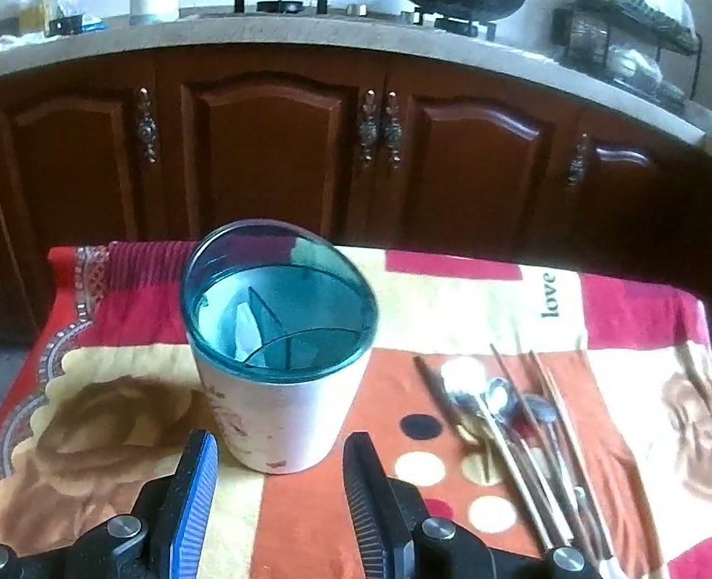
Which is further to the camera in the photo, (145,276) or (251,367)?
(145,276)

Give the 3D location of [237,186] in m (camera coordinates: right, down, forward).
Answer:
(-0.217, -0.197, 0.803)

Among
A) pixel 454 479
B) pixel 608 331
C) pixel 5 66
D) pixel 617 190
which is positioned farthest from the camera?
pixel 617 190

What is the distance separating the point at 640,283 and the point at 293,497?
20.47 inches

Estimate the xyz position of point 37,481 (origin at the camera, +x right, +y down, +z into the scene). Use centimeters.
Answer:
(-23.3, 14.1, 24.5)

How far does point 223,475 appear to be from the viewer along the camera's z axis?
28.6 centimetres

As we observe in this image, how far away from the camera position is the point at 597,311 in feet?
1.58

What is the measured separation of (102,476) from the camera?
10.36 inches

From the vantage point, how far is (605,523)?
272mm

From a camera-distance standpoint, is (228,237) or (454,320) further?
(454,320)

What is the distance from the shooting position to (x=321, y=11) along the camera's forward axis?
34.28 inches

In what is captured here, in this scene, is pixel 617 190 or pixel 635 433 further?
pixel 617 190

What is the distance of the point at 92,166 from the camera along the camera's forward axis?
729mm

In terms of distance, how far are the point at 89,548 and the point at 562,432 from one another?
15.60 inches

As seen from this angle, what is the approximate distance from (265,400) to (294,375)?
0.03 metres

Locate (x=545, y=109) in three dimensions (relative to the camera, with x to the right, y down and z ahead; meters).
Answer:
(0.378, -0.352, 0.764)

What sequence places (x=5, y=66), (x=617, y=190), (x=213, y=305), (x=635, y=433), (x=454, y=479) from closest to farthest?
(x=213, y=305) → (x=454, y=479) → (x=635, y=433) → (x=5, y=66) → (x=617, y=190)

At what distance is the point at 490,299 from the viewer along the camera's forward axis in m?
0.47

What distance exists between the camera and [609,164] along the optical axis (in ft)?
2.74

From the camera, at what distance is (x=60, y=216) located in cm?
77.5

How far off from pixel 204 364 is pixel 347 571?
160mm

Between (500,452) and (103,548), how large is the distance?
1.080ft

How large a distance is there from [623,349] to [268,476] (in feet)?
1.43
